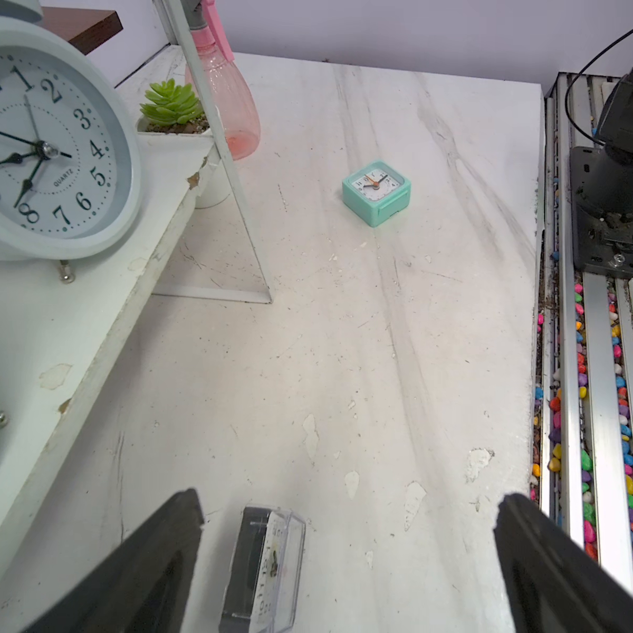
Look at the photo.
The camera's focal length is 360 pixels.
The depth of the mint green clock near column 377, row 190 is 41.4 cm.
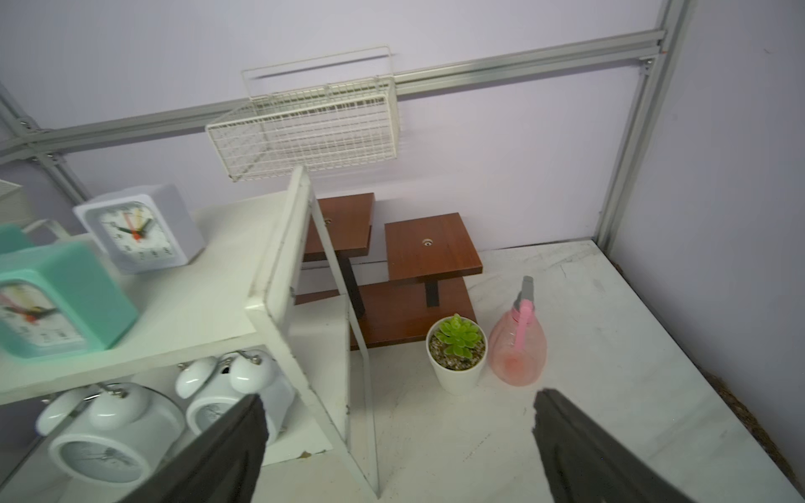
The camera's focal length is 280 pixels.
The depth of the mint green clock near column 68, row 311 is 16.2 cm.
